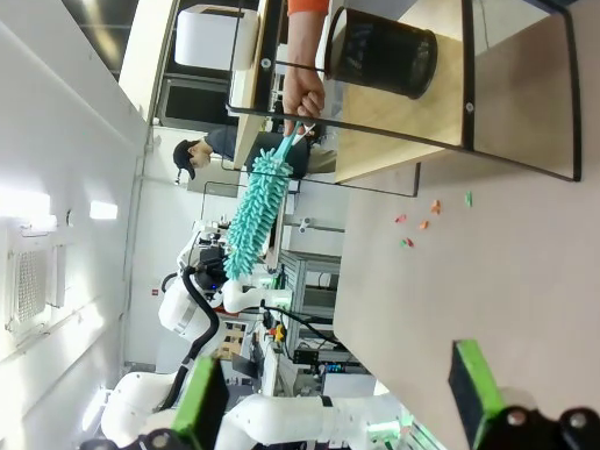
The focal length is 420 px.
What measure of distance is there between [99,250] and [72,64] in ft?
7.192

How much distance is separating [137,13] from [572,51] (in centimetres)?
602.0

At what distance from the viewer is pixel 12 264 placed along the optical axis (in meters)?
2.354

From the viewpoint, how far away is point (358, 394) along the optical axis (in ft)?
7.692

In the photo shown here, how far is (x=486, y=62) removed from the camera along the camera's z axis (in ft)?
1.777

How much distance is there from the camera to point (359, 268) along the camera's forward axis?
0.987 m

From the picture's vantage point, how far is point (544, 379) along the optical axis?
0.378m

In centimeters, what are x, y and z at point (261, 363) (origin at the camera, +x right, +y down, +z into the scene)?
(-27.1, 97.8, 287.9)

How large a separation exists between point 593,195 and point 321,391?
2.308 meters

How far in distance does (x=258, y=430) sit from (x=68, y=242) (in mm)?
3249

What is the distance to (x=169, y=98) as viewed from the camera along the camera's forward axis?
5.755 meters

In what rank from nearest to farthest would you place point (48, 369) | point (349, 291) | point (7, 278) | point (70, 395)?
point (349, 291) < point (7, 278) < point (48, 369) < point (70, 395)

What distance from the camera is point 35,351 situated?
9.038 feet

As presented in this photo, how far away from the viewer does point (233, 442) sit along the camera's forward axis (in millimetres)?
856

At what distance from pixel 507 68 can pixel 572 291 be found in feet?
0.995

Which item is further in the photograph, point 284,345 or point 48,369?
point 48,369

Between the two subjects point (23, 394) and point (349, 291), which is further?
point (23, 394)

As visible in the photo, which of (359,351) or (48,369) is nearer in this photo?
(359,351)

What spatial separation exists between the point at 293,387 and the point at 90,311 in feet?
9.133

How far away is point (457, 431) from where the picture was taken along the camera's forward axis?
0.509m

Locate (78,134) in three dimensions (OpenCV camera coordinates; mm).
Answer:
(-1945, -819, 3338)

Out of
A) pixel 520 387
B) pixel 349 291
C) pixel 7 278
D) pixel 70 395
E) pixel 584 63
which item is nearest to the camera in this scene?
pixel 584 63

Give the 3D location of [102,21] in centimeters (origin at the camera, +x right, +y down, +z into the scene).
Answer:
(-264.0, -280.2, 488.1)
